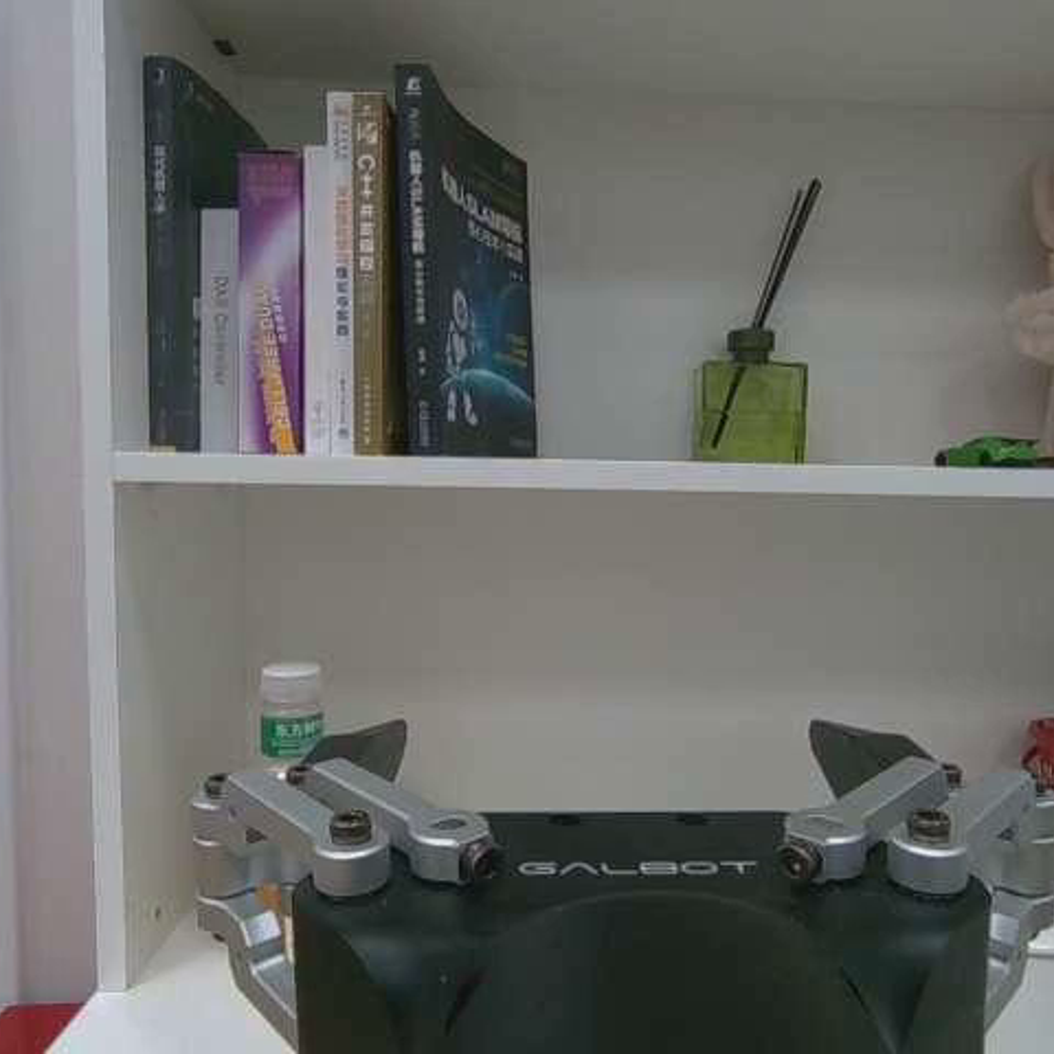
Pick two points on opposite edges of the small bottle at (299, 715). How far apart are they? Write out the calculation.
Physical size ≈ 4.0 cm
Edge pixels: (260, 715), (321, 715)
Apparent size = 321 − 260 = 61 px
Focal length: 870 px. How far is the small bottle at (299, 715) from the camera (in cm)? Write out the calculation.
Distance from the camera = focal length × physical size ÷ apparent size = 870 × 4.0 ÷ 61 = 57.0 cm
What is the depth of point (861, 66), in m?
0.682
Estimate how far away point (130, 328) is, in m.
0.542
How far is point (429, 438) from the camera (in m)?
0.574
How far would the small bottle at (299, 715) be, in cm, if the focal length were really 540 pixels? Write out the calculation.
Distance from the camera = focal length × physical size ÷ apparent size = 540 × 4.0 ÷ 61 = 35.4 cm
